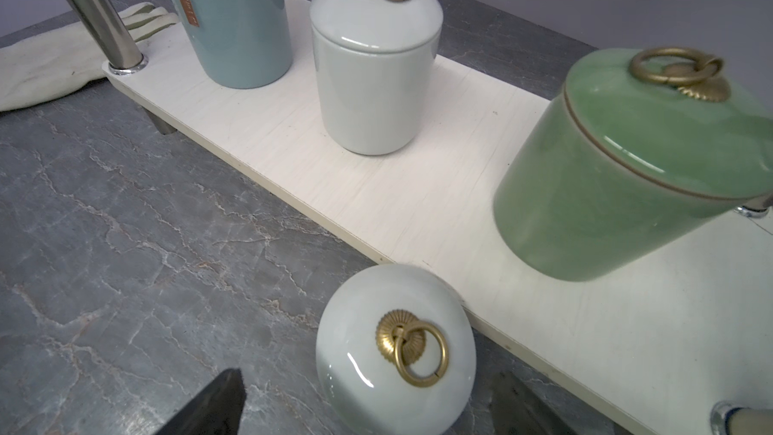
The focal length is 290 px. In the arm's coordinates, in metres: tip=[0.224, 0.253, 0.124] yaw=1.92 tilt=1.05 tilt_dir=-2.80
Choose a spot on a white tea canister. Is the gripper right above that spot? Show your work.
White tea canister: pixel (394, 342)
Spot straight below the gripper: (363, 397)
Offset right in the image ≈ 0.013 m
Offset up in the image ≈ 0.018 m
Image right, in the arm's axes = (cos(yaw), sin(yaw)) = (cos(1.92), sin(1.92)) = (-0.342, 0.940)
Image up, in the arm's axes = (-sin(yaw), cos(yaw)) = (-0.940, -0.342)
Move = offset right × image right + offset up × image up = 0.013 × (-0.342, 0.940) + 0.018 × (-0.940, -0.342) = (-0.021, 0.006) m
Target = tip + move = (0.224, 0.253) + (-0.021, 0.006) = (0.203, 0.259) m
Length of the move = √((-0.021)² + 0.006²) = 0.022 m
Lined up (within 0.02 m)? 0.022 ≥ 0.02, so no
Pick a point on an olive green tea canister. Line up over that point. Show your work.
Olive green tea canister: pixel (645, 153)
Spot straight below the gripper: (363, 397)
Offset right in the image ≈ 0.099 m
Offset up in the image ≈ 0.067 m
Image right, in the arm's axes = (cos(yaw), sin(yaw)) = (cos(1.92), sin(1.92)) = (-0.342, 0.940)
Image up, in the arm's axes = (-sin(yaw), cos(yaw)) = (-0.940, -0.342)
Move = offset right × image right + offset up × image up = 0.099 × (-0.342, 0.940) + 0.067 × (-0.940, -0.342) = (-0.097, 0.070) m
Target = tip + move = (0.224, 0.253) + (-0.097, 0.070) = (0.127, 0.323) m
Length of the move = √((-0.097)² + 0.070²) = 0.120 m
Lined up already (within 0.02 m)? 0.120 ≥ 0.02, so no
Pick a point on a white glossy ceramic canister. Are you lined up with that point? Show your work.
White glossy ceramic canister: pixel (374, 34)
Spot straight below the gripper: (363, 397)
Offset right in the image ≈ 0.002 m
Offset up in the image ≈ 0.143 m
Image right, in the arm's axes = (cos(yaw), sin(yaw)) = (cos(1.92), sin(1.92)) = (-0.342, 0.940)
Image up, in the arm's axes = (-sin(yaw), cos(yaw)) = (-0.940, -0.342)
Move = offset right × image right + offset up × image up = 0.002 × (-0.342, 0.940) + 0.143 × (-0.940, -0.342) = (-0.135, -0.047) m
Target = tip + move = (0.224, 0.253) + (-0.135, -0.047) = (0.089, 0.206) m
Length of the move = √((-0.135)² + (-0.047)²) = 0.143 m
Lined up (within 0.02 m)? 0.143 ≥ 0.02, so no
